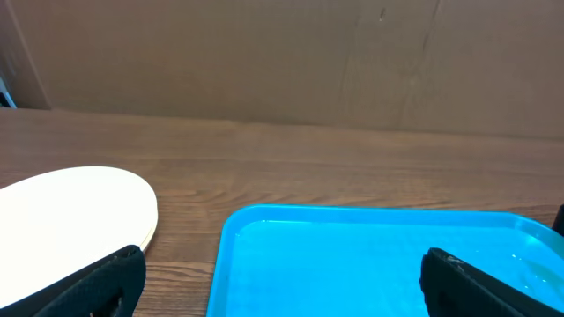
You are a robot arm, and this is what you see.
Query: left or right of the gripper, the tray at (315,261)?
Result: right
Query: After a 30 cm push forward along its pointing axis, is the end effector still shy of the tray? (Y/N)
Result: N
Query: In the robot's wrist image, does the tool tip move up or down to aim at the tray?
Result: down
